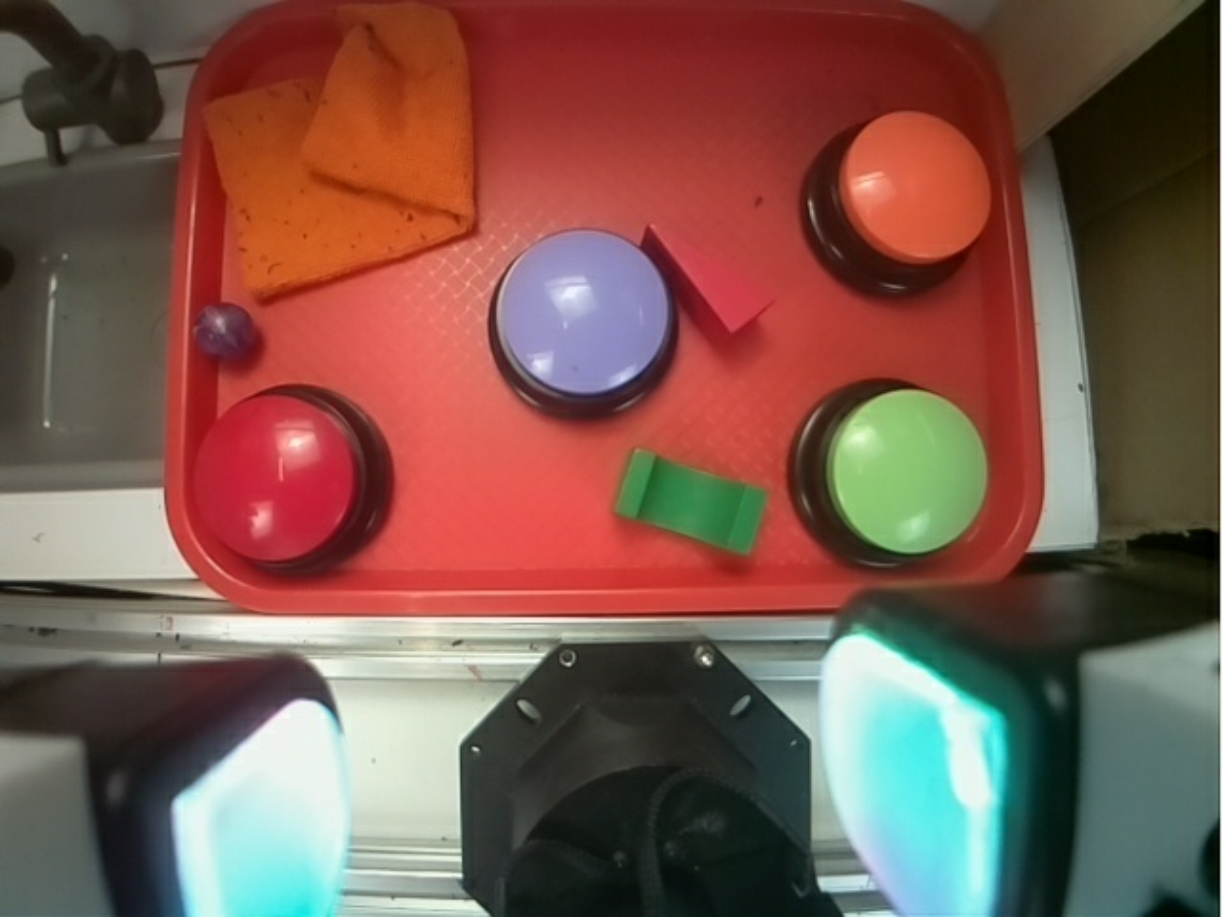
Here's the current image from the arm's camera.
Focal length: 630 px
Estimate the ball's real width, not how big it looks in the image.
approx. 2.6 centimeters
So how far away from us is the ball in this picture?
approx. 27.5 centimeters
